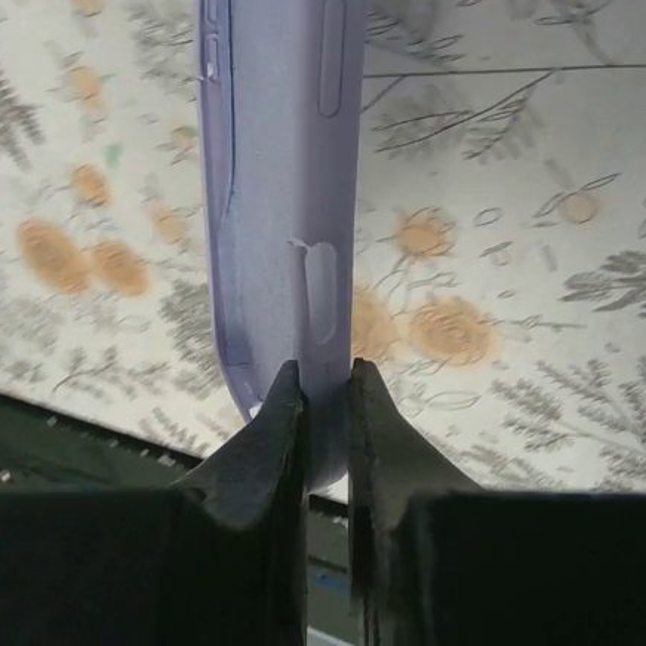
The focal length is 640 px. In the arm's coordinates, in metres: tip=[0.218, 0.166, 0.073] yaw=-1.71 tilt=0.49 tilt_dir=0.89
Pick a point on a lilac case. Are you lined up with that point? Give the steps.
Lilac case: at (282, 138)
Spot straight below the gripper: (427, 233)
Offset right in the image ≈ -0.008 m
Offset up in the image ≈ 0.058 m
Image right, in the arm's axes = (cos(yaw), sin(yaw)) = (cos(-1.71), sin(-1.71)) = (-0.139, -0.990)
Image up, in the arm's axes = (-sin(yaw), cos(yaw)) = (0.990, -0.139)
Move = offset right * image right + offset up * image up = -0.008 * (-0.139, -0.990) + 0.058 * (0.990, -0.139) = (0.059, 0.000) m
New position = tip + move = (0.218, 0.166) + (0.059, 0.000) = (0.277, 0.166) m
Length of the move = sqrt(0.059^2 + 0.000^2) = 0.059 m
Lined up (within 0.02 m)? 0.059 >= 0.02, so no
